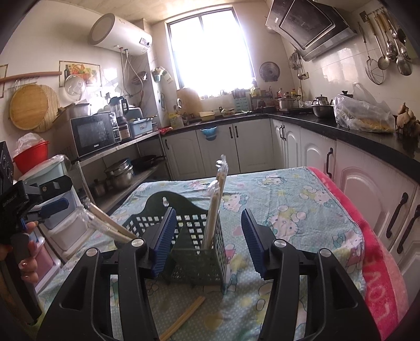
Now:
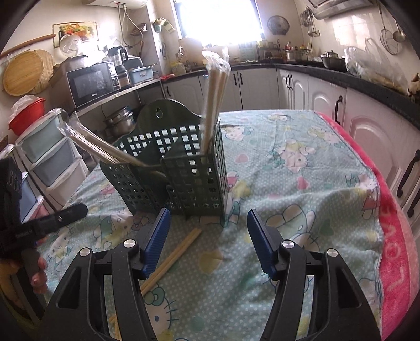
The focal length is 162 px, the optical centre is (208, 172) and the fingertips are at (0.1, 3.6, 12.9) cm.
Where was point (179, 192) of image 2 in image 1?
[186, 270]
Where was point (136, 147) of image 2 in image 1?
[144, 225]
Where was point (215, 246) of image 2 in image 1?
[217, 310]
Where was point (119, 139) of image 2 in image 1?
[128, 215]
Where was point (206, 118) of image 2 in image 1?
[209, 220]
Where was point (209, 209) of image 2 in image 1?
[211, 281]
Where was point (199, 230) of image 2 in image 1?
[203, 298]
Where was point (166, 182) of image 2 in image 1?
[174, 262]
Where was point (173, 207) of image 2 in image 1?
[179, 277]
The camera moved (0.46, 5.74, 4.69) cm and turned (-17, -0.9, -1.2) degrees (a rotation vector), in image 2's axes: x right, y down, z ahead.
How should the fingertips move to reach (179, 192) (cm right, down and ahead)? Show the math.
Same point in image 1: (186, 270)
Lens distortion: too large to triangulate
Depth by eye ≈ 21.0 cm
Right of the camera ≈ -3.9 cm
Down from the camera ≈ 2.7 cm
From the fingertips = (right, down, depth) - fingertips = (-3.9, 2.7, 21.0) - (0.1, 3.6, 12.9) = (-4.0, -0.9, 8.1) cm
Is that point where the fingertips would close? no
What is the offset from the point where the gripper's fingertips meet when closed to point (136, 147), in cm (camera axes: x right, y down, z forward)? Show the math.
Same point in image 1: (144, 225)
Lens distortion: too large to triangulate
Depth by eye ≈ 25.9 cm
Right of the camera ≈ -12.6 cm
Down from the camera ≈ -4.5 cm
From the fingertips = (right, down, depth) - fingertips = (-12.6, -4.5, 25.9) - (0.1, 3.6, 12.9) = (-12.7, -8.1, 13.0) cm
Is that point where the fingertips would close? no
